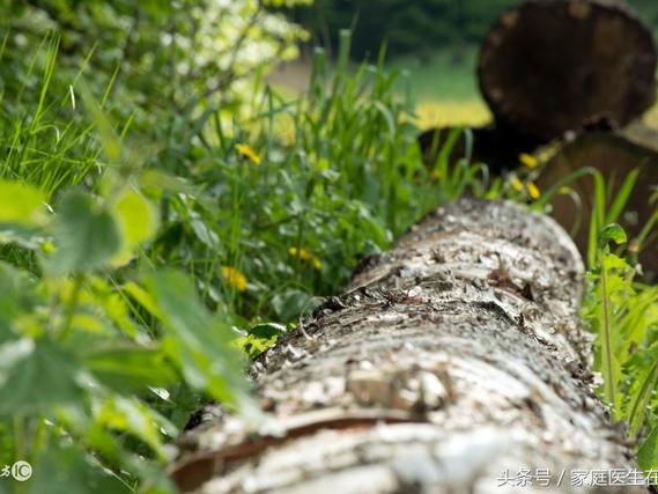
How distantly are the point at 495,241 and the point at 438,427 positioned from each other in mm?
1516

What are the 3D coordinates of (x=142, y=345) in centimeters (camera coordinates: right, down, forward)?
(-17, 9, 97)

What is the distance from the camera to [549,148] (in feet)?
19.1

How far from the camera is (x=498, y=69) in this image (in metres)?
6.13

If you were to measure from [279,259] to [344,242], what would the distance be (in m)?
0.19

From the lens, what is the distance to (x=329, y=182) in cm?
284

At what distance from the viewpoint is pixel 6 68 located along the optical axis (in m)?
3.63

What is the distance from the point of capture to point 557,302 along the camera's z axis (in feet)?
7.32

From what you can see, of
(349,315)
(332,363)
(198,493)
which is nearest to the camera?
(198,493)

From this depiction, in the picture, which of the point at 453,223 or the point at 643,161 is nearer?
the point at 453,223

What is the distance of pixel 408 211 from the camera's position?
349 centimetres

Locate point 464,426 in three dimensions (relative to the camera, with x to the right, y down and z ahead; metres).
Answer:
(0.13, 0.17, 0.97)

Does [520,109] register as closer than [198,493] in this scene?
No

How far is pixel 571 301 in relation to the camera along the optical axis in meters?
2.43

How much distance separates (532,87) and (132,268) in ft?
14.4

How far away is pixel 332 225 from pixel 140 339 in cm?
193

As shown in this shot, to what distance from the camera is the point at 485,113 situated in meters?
12.6

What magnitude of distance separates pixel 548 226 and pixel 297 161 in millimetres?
739

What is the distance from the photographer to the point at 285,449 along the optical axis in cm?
94

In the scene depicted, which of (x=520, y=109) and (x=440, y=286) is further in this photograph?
(x=520, y=109)

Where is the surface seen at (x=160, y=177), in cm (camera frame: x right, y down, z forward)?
(-13, -6, 83)

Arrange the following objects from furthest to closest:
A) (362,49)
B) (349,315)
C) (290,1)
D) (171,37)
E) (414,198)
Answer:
(362,49), (290,1), (171,37), (414,198), (349,315)

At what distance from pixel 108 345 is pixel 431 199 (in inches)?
111
